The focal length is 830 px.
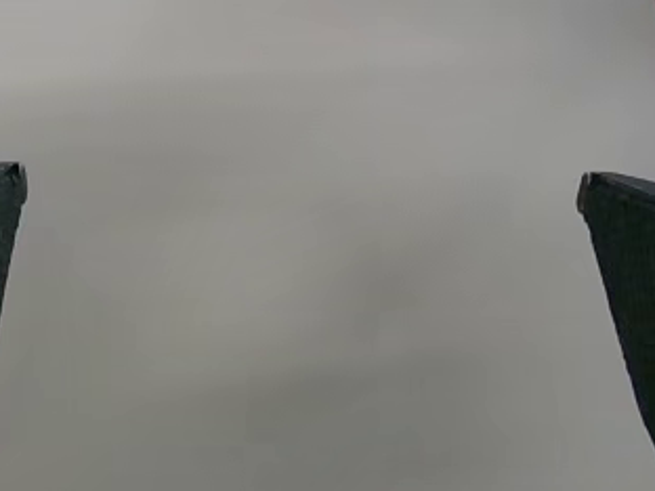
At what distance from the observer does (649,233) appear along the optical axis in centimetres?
9.1

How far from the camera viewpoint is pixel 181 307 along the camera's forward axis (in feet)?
0.47

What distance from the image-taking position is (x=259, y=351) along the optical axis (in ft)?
0.46

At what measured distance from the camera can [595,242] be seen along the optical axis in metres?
0.11

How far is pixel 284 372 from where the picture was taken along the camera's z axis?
5.42 inches
